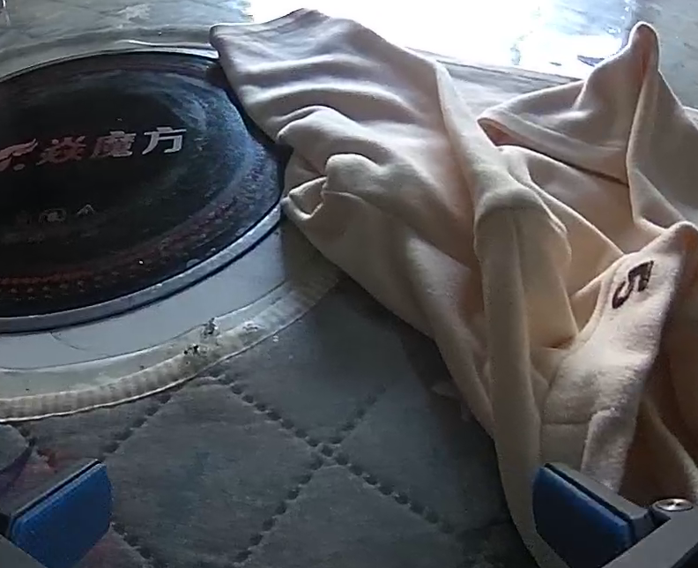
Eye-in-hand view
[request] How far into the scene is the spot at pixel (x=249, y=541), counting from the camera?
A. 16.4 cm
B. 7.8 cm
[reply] A
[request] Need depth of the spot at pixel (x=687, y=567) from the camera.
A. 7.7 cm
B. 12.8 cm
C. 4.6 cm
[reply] A
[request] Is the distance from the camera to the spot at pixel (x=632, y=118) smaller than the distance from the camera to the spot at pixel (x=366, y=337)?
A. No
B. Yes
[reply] A
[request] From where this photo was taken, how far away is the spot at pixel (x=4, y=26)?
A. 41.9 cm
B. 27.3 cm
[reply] A
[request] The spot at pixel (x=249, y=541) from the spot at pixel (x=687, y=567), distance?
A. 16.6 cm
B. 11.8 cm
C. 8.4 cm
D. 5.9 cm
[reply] B
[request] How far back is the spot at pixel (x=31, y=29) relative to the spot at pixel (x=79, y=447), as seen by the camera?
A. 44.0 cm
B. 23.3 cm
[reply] B
